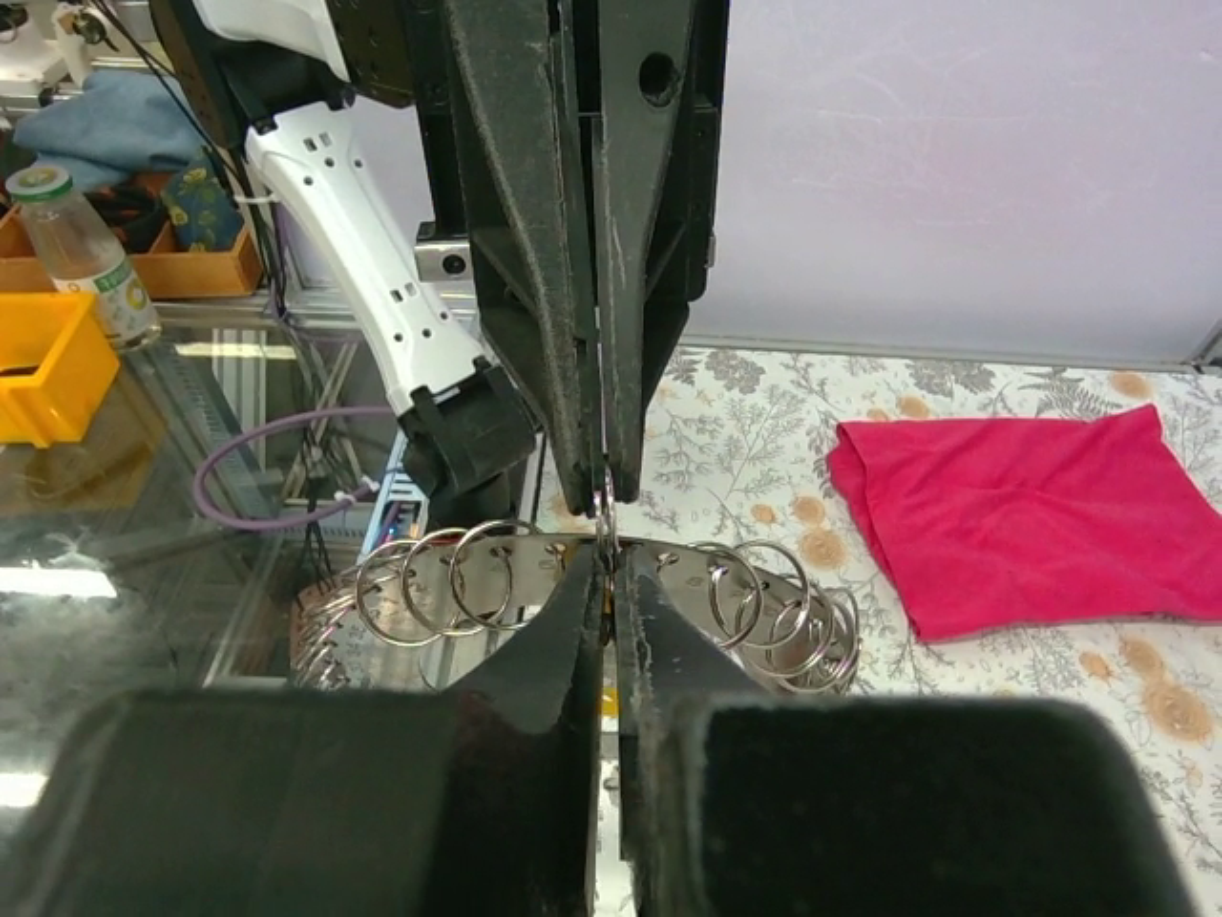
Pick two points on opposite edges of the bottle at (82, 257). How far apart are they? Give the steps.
Actual size ≈ 6.4 cm
Opposite edges: (50, 278), (115, 237)
Size in pixels = sqrt((115 - 50)^2 + (278 - 237)^2) = 77 px
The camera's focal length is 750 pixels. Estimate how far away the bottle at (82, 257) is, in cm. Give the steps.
Depth = focal length * actual size / size in pixels = 750 * 6.4 / 77 = 62.3 cm
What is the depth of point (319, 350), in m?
0.743
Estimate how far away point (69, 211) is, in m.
0.628
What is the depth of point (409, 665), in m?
0.521
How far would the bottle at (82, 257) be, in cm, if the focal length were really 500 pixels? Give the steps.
Depth = focal length * actual size / size in pixels = 500 * 6.4 / 77 = 41.6 cm
